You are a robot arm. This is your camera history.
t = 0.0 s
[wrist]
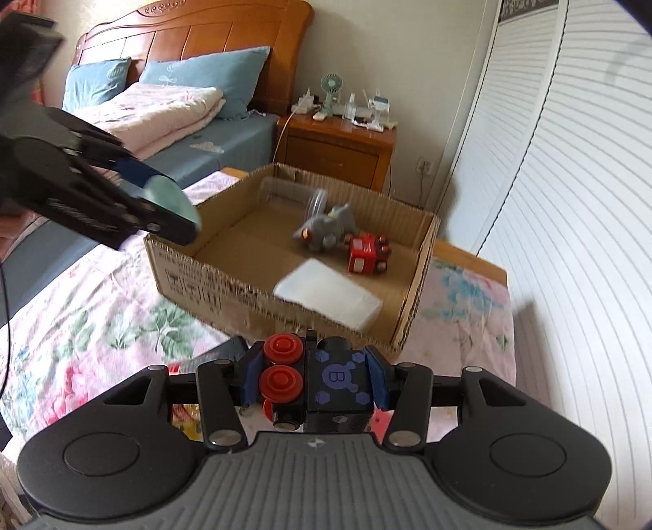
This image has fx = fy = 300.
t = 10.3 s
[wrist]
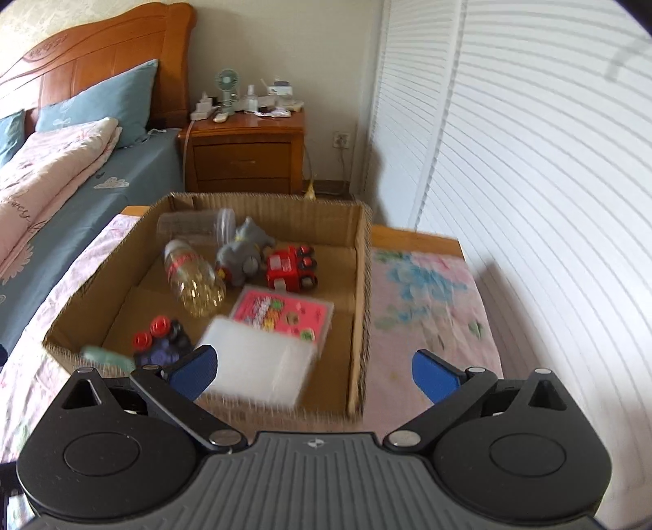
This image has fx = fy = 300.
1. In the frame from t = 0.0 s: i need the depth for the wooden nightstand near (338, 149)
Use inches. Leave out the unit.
44.2
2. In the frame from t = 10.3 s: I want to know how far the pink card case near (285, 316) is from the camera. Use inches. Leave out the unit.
10.5
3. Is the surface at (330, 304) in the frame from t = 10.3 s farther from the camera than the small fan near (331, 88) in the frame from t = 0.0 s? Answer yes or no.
No.
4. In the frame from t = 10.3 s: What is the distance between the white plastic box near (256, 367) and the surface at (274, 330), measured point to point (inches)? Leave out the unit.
2.2
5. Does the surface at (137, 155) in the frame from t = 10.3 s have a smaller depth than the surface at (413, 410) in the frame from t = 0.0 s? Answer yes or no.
No.
